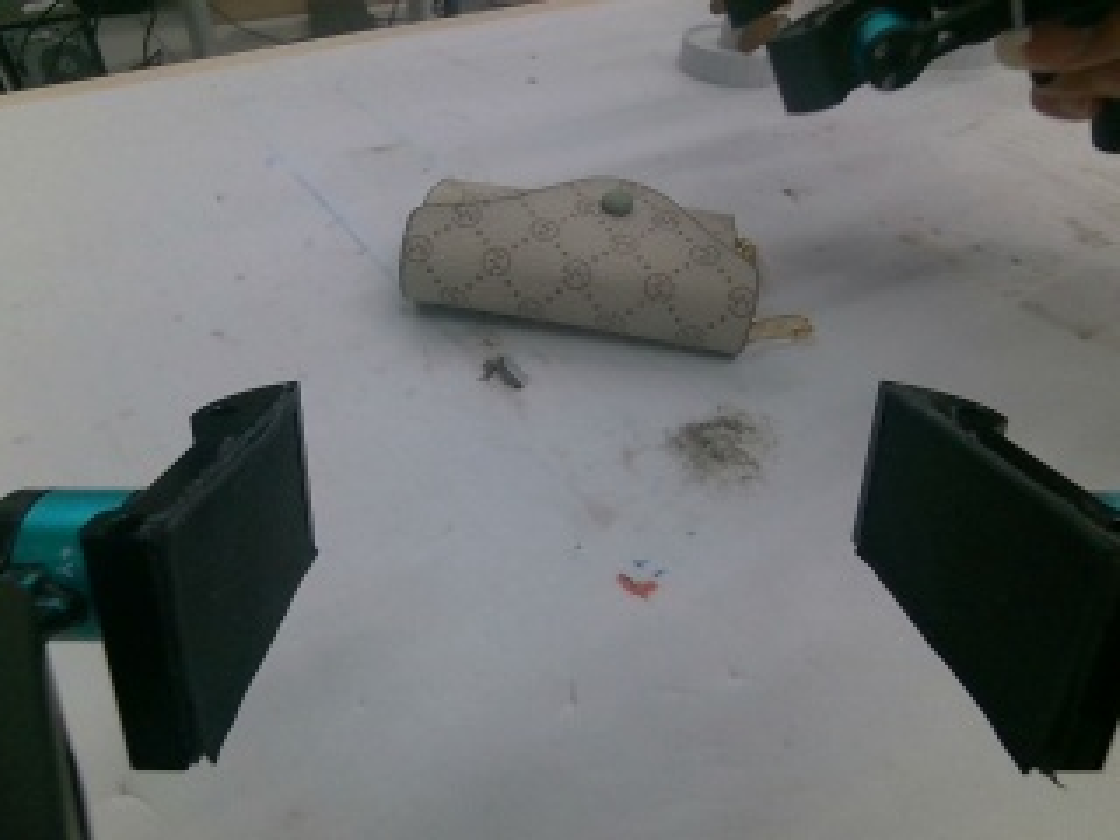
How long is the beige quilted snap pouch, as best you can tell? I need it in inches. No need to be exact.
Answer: 4
